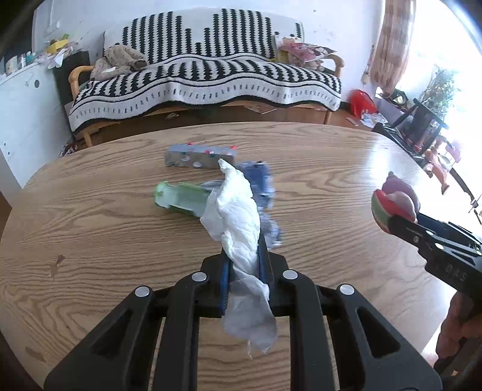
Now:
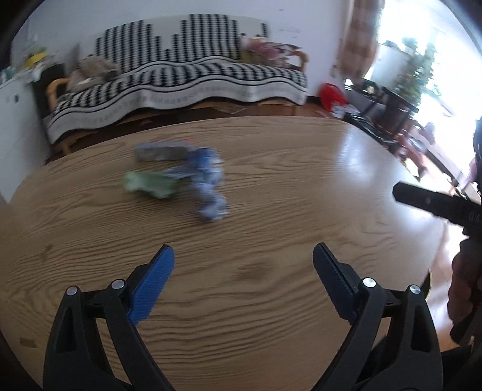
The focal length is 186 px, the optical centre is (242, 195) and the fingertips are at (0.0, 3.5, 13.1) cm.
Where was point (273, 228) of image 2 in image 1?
[327, 262]
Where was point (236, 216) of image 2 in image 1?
[289, 246]
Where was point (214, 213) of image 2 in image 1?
[270, 245]
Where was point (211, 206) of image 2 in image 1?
[267, 237]
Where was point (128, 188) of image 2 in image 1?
[160, 203]
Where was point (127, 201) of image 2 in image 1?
[155, 216]
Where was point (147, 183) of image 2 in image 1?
[185, 198]
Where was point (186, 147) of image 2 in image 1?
[229, 156]
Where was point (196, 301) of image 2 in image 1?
[237, 345]
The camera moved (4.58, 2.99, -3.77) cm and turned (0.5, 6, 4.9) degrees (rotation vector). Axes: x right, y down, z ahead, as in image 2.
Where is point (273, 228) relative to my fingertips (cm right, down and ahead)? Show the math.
In image 1: (327, 262)
Lens distortion: too large to triangulate
Depth ≈ 24.2 cm
Right of the camera ≈ 4.2 cm
Down from the camera ≈ 4.4 cm
From the fingertips = (right, down, depth) − fingertips = (4.2, 4.4, 24.2) − (0.0, 3.5, 13.1) = (4.2, 0.9, 11.1) cm
Between the fingers? no
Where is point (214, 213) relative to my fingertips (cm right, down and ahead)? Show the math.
In image 1: (270, 245)
Lens distortion: small
Corrected for the turn = (270, 245) rotated by (-0.5, -6, -4.9) degrees = (255, 244)
Parallax in x = 255 − 214 = 41 px
Pixels from centre = 255 − 242 = 13 px
Depth = (focal length × move right − pixels from centre × move ahead) ÷ parallax = (186 × 4.58 − 13 × (-3.77)) ÷ 41 = (851.88 − (-49.01)) ÷ 41 = 900.89 ÷ 41 = 22.0 cm
Right of the camera = (x − centre x) × depth ÷ focal length = (214 − 242) × 22.0 ÷ 186 = -3.3 cm
Down from the camera = (y − centre y) × depth ÷ focal length = (213 − 195) × 22.0 ÷ 186 = 2.1 cm
From the fingertips = (right, down, depth) − fingertips = (-3.3, 2.1, 22.0) − (0.0, 3.5, 13.1) = (-3.3, -1.4, 8.9) cm
Between the fingers? no
